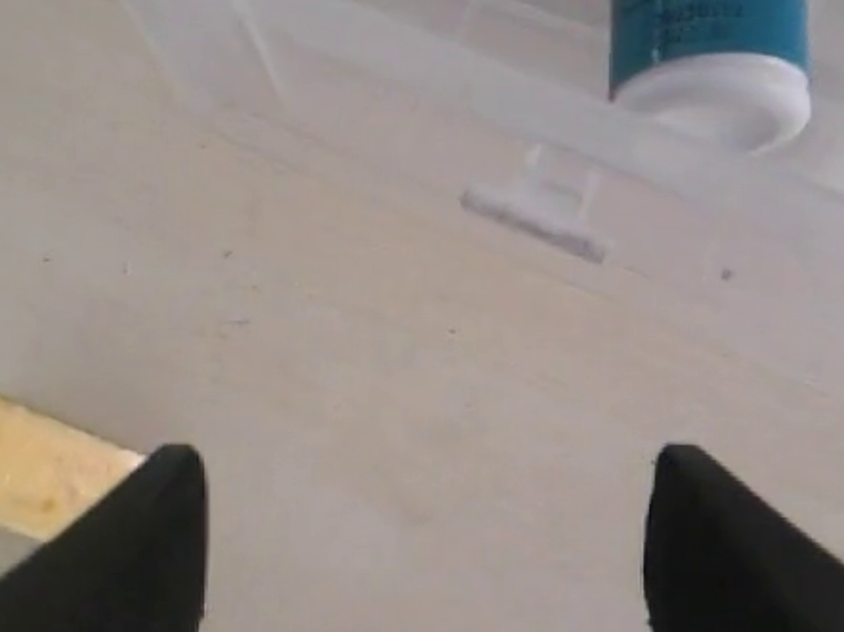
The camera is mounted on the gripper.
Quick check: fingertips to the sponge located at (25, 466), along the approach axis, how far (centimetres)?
14.6
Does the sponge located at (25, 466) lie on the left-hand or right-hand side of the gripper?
left
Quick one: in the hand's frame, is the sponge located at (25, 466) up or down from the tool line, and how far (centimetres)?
down 8.7
